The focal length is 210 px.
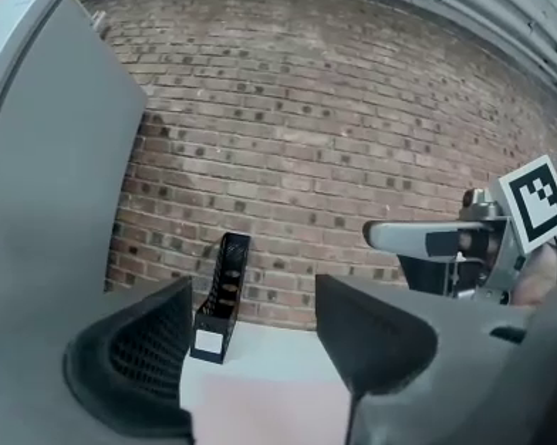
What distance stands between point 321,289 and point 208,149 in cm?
73.7

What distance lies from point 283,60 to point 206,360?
1.068m

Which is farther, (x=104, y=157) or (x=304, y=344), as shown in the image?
(x=304, y=344)

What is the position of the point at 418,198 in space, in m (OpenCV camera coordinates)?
(0.573, -0.077, 0.811)

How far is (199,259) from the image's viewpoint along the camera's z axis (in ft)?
2.406

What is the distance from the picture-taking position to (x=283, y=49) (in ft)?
2.406

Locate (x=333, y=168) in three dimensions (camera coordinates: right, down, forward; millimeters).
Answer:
(205, -194, 770)

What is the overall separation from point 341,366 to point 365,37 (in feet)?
4.031

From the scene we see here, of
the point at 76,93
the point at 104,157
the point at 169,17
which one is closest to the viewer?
the point at 76,93

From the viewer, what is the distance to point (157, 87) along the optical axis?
684 millimetres

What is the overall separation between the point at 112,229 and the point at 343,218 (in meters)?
0.868

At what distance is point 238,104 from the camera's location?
725mm

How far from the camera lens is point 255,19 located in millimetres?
713

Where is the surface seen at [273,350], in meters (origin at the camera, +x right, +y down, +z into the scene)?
(-0.008, 0.382, 0.618)

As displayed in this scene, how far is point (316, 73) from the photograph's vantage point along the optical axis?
2.465 feet

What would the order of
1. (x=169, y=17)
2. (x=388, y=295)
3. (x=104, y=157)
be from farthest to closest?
1. (x=169, y=17)
2. (x=104, y=157)
3. (x=388, y=295)

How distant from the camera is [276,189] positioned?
0.752 m

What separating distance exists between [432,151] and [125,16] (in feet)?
5.587

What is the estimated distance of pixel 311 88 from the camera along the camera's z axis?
2.465 feet

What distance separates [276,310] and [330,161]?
22.52 inches

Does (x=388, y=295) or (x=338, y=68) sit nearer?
(x=388, y=295)

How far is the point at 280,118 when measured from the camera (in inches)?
29.27
